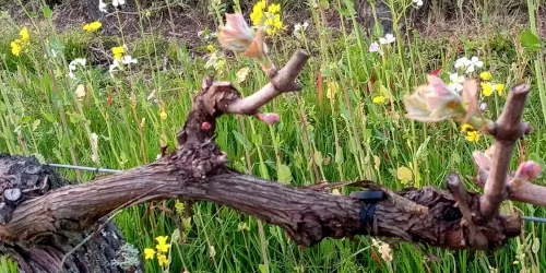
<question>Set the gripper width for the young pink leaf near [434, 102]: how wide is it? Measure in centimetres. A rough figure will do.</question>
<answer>4 centimetres.</answer>
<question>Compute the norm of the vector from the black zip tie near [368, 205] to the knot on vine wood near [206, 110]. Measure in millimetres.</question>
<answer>197 millimetres.</answer>
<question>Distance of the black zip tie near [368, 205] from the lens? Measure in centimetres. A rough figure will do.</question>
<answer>117 centimetres.</answer>
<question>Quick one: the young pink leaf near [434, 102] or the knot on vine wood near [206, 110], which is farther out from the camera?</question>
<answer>The knot on vine wood.</answer>
